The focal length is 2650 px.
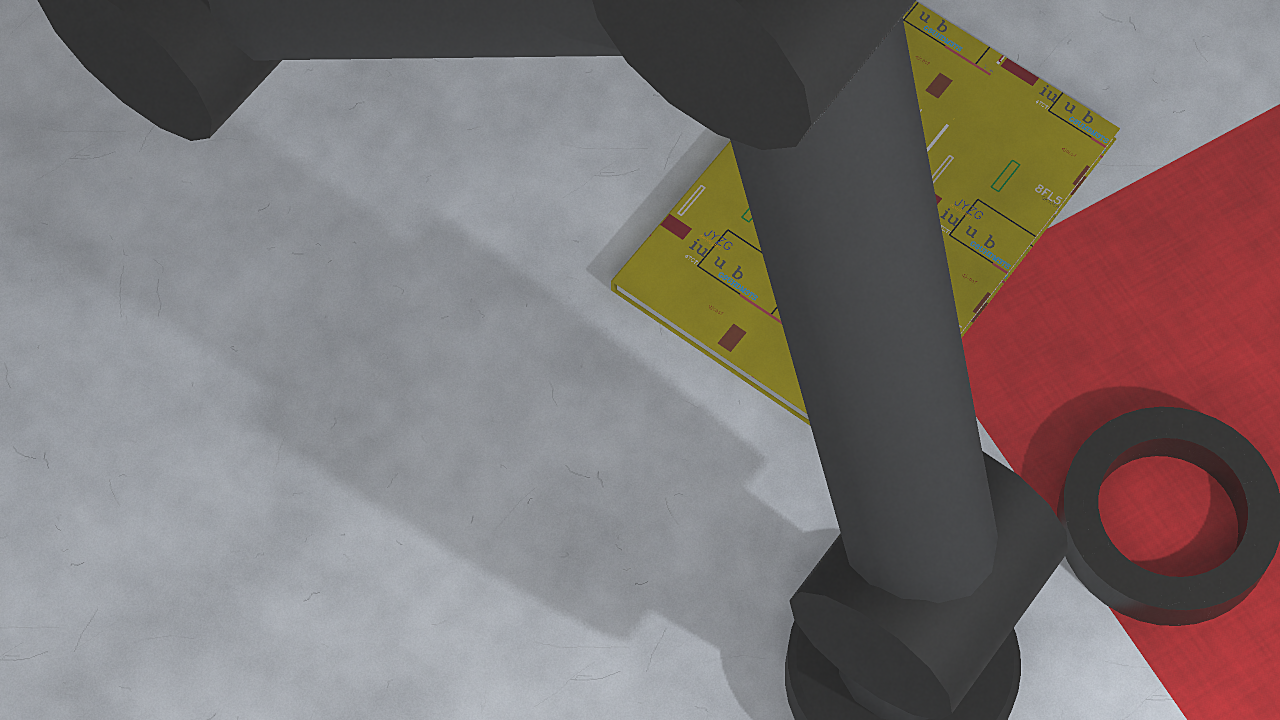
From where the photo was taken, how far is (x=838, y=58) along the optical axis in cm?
82.3

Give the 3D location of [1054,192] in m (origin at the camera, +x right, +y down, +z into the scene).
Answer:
(0.225, -0.091, 1.437)

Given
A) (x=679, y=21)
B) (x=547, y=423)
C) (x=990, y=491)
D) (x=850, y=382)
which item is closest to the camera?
(x=679, y=21)

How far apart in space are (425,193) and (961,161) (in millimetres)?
293

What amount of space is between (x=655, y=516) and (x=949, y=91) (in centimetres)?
29.6

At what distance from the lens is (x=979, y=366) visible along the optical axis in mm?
1406

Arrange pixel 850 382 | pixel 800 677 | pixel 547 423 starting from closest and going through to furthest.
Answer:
1. pixel 850 382
2. pixel 800 677
3. pixel 547 423

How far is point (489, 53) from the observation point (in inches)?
36.48

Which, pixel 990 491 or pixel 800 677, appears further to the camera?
pixel 800 677

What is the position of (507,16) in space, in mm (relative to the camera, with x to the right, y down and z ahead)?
(-45, -116, 897)

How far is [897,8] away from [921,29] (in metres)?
0.647

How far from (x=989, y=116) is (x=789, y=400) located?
206 mm

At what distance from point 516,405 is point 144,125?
0.269 meters

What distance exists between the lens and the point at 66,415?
139.2cm

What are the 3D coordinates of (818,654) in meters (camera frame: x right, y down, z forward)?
(0.088, 0.145, 1.302)

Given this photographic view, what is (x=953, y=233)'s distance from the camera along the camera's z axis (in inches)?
56.15

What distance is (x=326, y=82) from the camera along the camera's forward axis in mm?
1478

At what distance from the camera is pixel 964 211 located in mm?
1432

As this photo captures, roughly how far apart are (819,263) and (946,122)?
53.2 centimetres

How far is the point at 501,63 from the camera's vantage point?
1.484m

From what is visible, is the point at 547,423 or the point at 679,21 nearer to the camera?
the point at 679,21

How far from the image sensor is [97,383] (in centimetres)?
140.0
